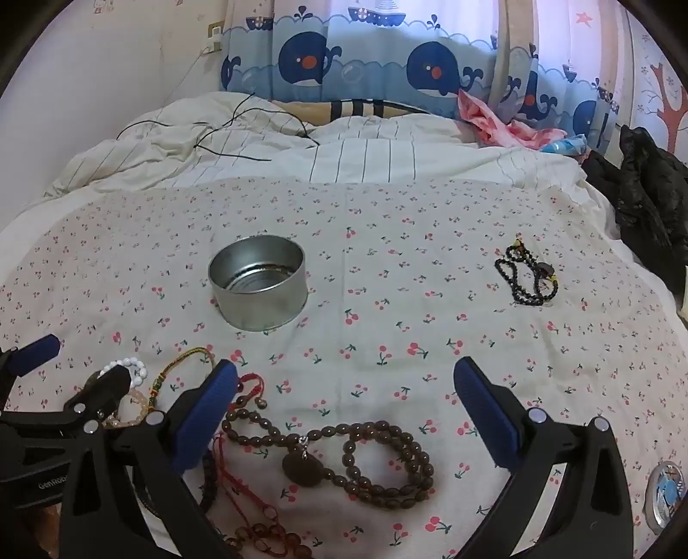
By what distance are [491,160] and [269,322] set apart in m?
0.636

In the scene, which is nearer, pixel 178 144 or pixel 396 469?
pixel 396 469

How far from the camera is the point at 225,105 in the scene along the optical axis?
0.705 m

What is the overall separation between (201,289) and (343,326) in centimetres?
17.3

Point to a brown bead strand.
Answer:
(366, 460)

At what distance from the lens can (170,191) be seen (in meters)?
0.479

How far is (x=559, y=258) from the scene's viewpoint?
12.44 inches

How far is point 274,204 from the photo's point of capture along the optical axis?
40.5 centimetres

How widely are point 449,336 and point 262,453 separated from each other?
18.4 cm

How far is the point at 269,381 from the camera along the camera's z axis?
19.8 cm

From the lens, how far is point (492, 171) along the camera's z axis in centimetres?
51.4

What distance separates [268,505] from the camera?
0.126m

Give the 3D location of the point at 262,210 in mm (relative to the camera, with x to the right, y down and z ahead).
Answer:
(-128, -123, 389)

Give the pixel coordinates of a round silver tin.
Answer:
(259,282)

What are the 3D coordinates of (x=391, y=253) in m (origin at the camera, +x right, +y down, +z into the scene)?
(0.058, -0.045, 0.327)

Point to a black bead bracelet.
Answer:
[527, 275]

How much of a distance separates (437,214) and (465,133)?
0.575 metres

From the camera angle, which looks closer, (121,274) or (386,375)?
(386,375)

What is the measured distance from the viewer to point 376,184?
46.5 cm

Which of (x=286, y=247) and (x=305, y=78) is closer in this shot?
(x=286, y=247)

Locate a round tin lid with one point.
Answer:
(665, 490)
